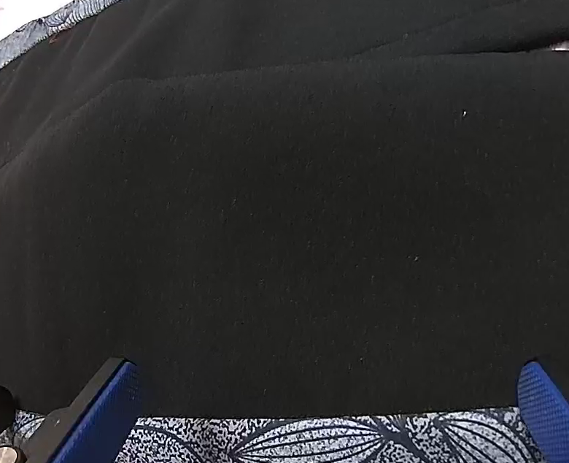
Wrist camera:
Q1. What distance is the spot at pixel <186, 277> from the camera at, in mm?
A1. 142

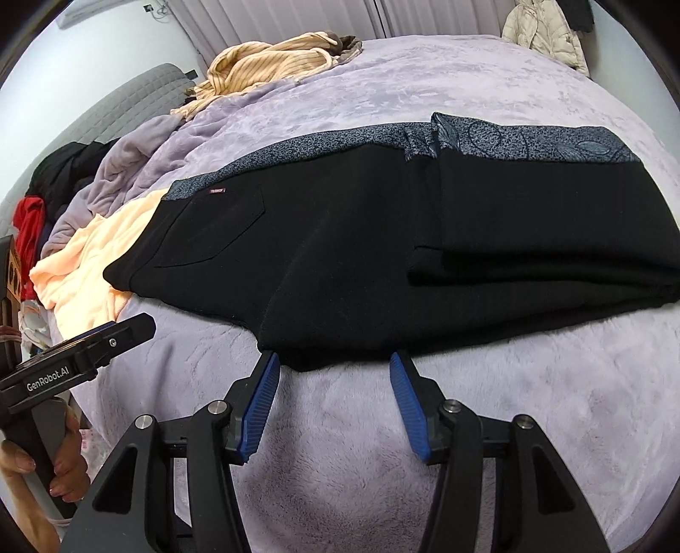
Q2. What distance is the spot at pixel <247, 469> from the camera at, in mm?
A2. 108

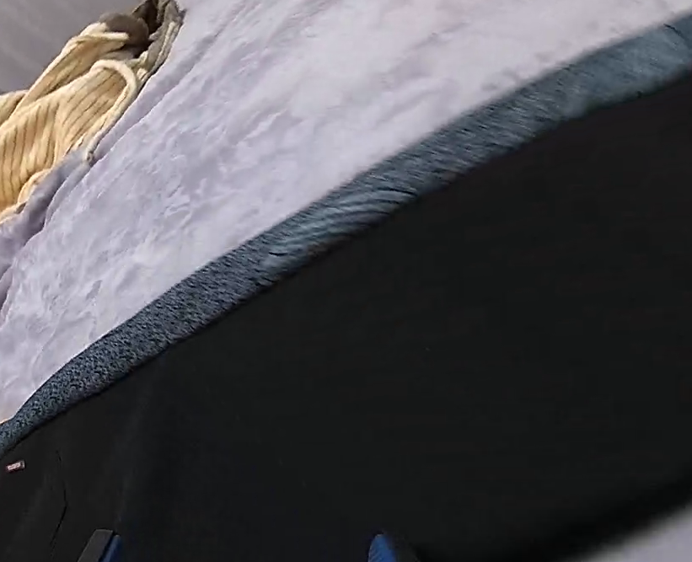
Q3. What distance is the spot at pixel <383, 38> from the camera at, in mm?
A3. 357

